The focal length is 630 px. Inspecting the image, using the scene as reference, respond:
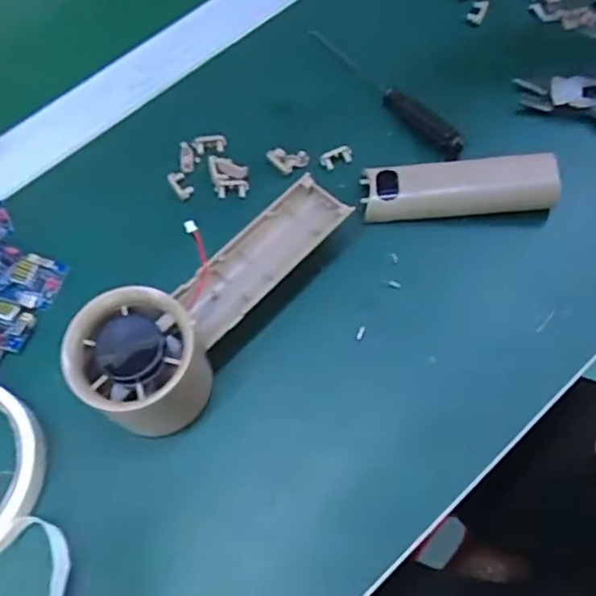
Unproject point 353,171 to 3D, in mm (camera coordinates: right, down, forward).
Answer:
(33, -75, 374)

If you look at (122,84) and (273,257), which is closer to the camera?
(273,257)

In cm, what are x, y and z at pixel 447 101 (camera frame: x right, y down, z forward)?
(9.1, -11.9, 38.2)

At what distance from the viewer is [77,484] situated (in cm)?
32.9

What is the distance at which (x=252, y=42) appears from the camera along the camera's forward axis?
419mm

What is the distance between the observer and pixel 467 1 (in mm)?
423

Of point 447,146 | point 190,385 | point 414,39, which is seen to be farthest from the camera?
point 414,39

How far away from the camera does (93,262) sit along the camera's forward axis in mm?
409

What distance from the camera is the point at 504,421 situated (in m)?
0.341

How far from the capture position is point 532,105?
1.257 feet

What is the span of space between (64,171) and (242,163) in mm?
114

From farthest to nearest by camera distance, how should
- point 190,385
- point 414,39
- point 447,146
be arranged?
point 414,39
point 447,146
point 190,385

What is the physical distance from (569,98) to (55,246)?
32.9 cm

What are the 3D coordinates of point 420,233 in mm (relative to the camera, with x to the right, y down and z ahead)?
(69, -36, 354)

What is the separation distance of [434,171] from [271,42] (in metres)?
0.147

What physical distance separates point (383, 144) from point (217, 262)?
13.7 cm

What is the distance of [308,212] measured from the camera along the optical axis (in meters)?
0.336

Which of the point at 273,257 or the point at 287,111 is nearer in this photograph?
the point at 273,257

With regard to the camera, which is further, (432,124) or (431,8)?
(431,8)

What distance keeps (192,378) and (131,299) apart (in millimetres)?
54

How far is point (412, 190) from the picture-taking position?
35.2cm

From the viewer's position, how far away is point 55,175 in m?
0.392

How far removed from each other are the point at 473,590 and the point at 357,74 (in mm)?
327
